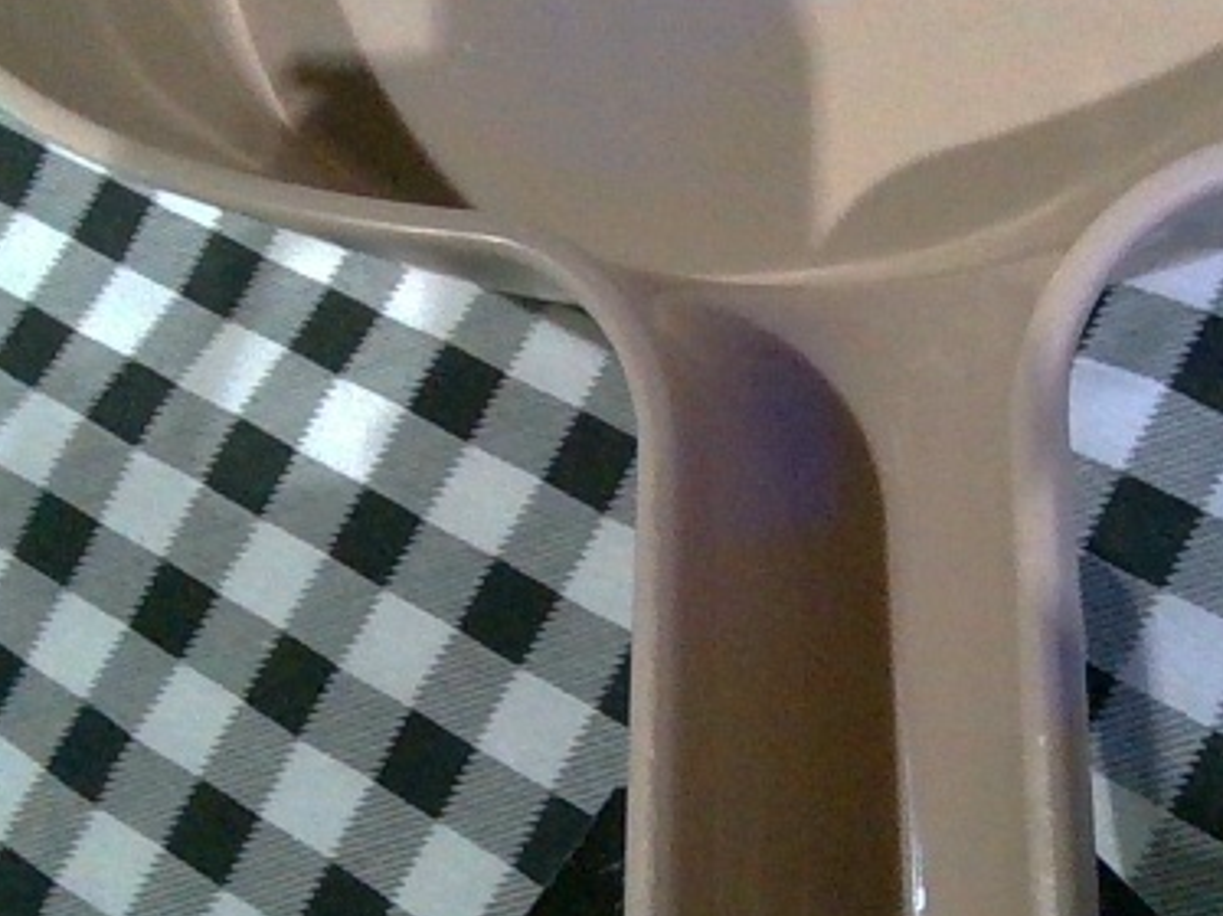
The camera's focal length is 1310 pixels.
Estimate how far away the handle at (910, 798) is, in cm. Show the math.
Real size ≈ 2.8 cm
Endpoints: (631, 805), (1085, 795)
Size in pixels = √((1085 − 631)² + (805 − 795)²) = 454 px
Depth = focal length × real size / size in pixels = 1310 × 2.8 / 454 = 8.1 cm
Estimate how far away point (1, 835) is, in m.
0.164
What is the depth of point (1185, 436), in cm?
14.0
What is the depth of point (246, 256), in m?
0.171
